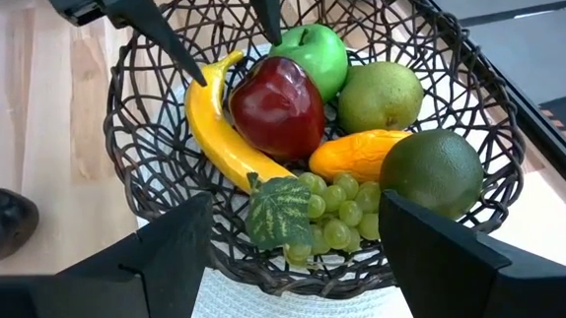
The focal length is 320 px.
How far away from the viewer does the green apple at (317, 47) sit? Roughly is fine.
299 mm
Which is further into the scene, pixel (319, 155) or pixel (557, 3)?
Pixel (557, 3)
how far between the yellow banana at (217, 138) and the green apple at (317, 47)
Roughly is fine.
125 mm
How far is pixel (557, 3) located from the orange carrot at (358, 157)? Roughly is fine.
2533 mm
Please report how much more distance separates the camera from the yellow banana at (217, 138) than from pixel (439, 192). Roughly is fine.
71 mm
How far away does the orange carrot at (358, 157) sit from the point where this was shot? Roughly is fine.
265 mm
